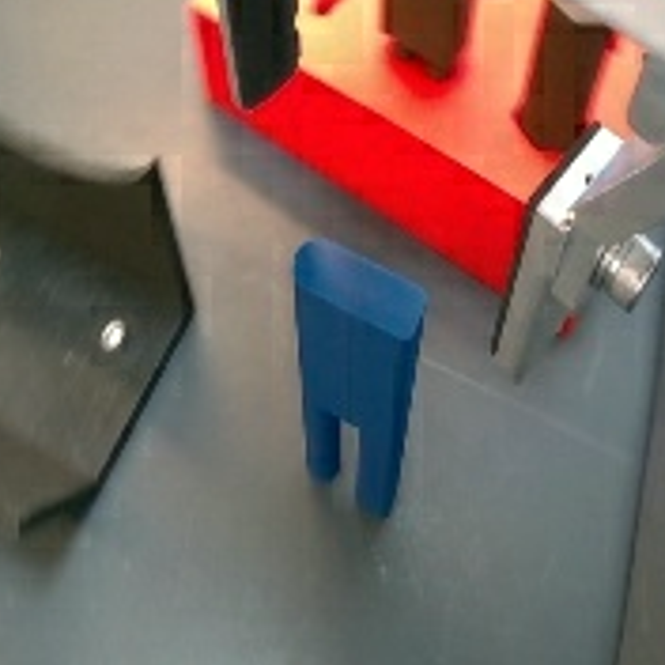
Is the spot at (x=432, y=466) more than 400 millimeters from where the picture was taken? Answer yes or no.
No.
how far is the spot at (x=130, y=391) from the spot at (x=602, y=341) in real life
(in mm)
219 millimeters.
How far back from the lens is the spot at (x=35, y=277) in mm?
288 millimeters.
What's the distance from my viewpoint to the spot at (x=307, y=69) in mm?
285 millimeters.
